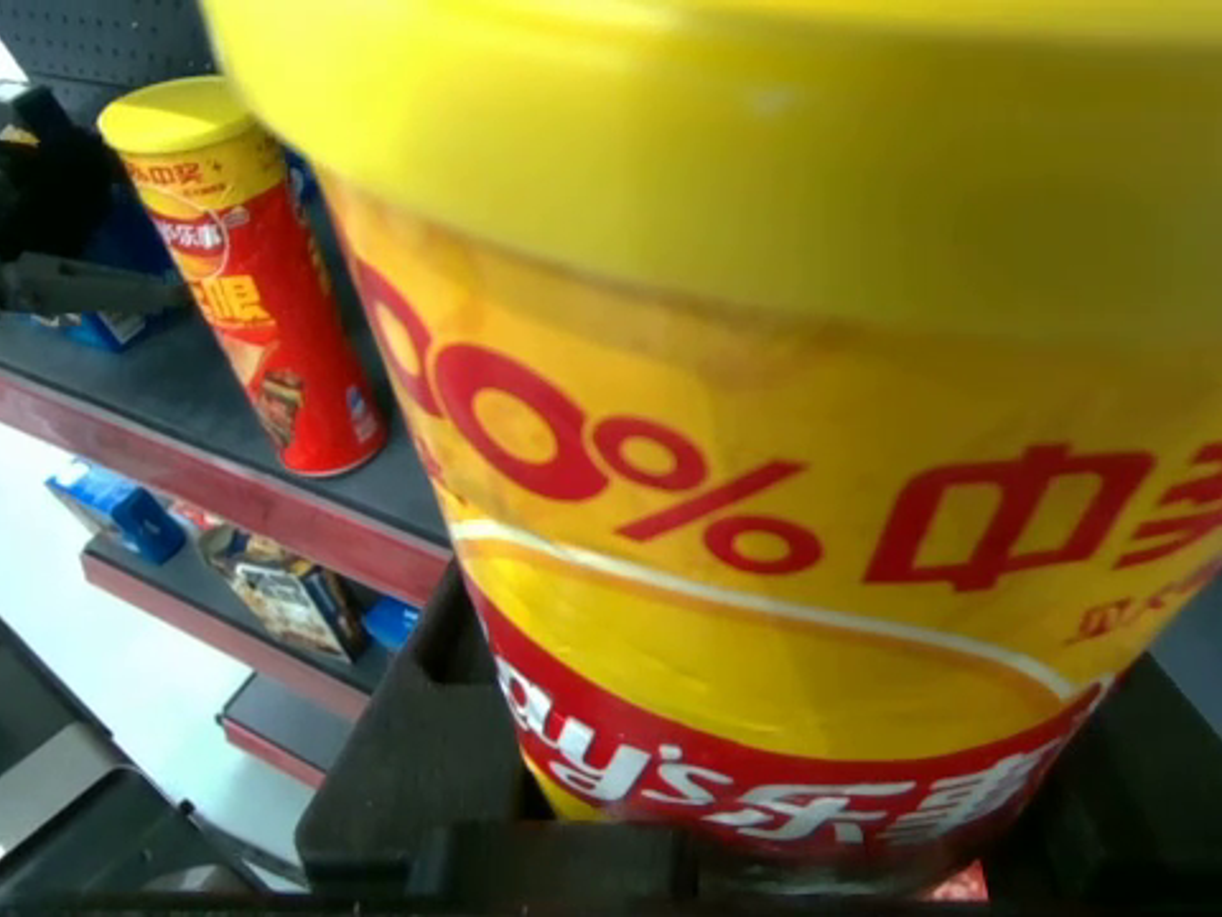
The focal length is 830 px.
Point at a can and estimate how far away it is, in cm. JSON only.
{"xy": [197, 151], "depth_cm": 35.3}
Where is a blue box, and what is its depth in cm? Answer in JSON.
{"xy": [113, 505], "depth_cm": 96.6}
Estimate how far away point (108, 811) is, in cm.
47.2
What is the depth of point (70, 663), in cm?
161.8
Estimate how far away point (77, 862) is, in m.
0.46
